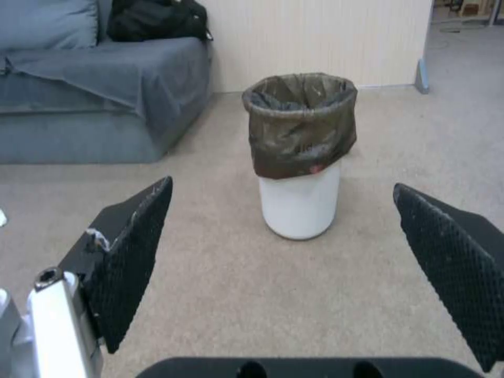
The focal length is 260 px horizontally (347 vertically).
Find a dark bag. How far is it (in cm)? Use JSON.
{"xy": [135, 20], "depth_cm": 129.0}
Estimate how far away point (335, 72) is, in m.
1.493
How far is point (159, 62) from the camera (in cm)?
91.5
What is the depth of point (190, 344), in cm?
45.4
